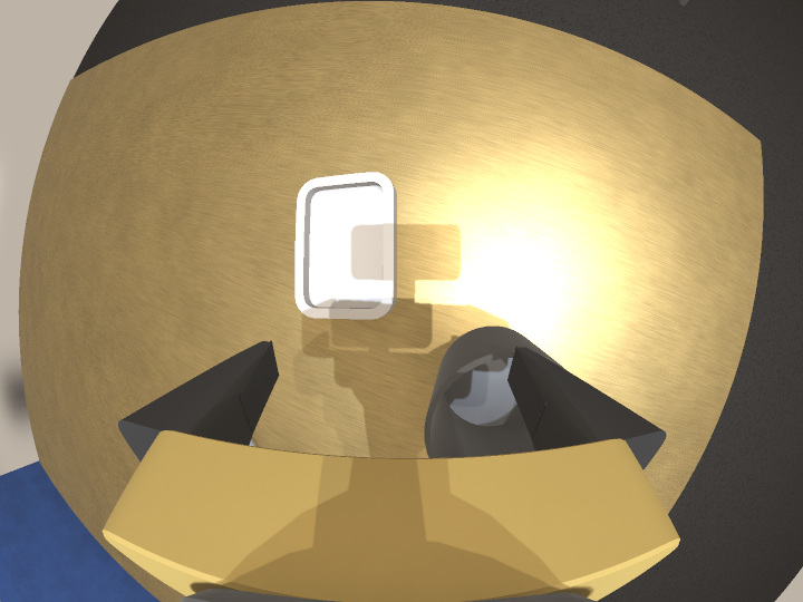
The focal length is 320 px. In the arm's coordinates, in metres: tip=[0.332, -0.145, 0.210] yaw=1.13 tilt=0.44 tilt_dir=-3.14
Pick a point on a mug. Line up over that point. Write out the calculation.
Mug: pixel (477, 397)
Spot straight below the gripper: (428, 324)
Gap right in the image ≈ 0.041 m
Gap up in the image ≈ -0.054 m
Image right, in the arm's axes = (cos(yaw), sin(yaw)) = (cos(1.13), sin(1.13)) = (0.427, 0.904)
Image up, in the arm's axes = (-sin(yaw), cos(yaw)) = (-0.904, 0.427)
Move = gap right × image right + gap up × image up = 0.041 × (0.427, 0.904) + (-0.054) × (-0.904, 0.427) = (0.066, 0.014) m
New position = tip + move = (0.332, -0.145) + (0.066, 0.014) = (0.398, -0.131) m
Distance to move = √(0.066² + 0.014²) = 0.067 m
Already lined up (within 0.02 m)? 0.067 ≥ 0.02, so no
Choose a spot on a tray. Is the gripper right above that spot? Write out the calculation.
Tray: pixel (346, 246)
Spot straight below the gripper: (428, 324)
Gap right in the image ≈ -0.063 m
Gap up in the image ≈ 0.056 m
Image right, in the arm's axes = (cos(yaw), sin(yaw)) = (cos(1.13), sin(1.13)) = (0.427, 0.904)
Image up, in the arm's axes = (-sin(yaw), cos(yaw)) = (-0.904, 0.427)
Move = gap right × image right + gap up × image up = -0.063 × (0.427, 0.904) + 0.056 × (-0.904, 0.427) = (-0.078, -0.033) m
New position = tip + move = (0.332, -0.145) + (-0.078, -0.033) = (0.254, -0.178) m
Distance to move = √((-0.078)² + (-0.033)²) = 0.085 m
Lined up (within 0.02 m)? 0.085 ≥ 0.02, so no
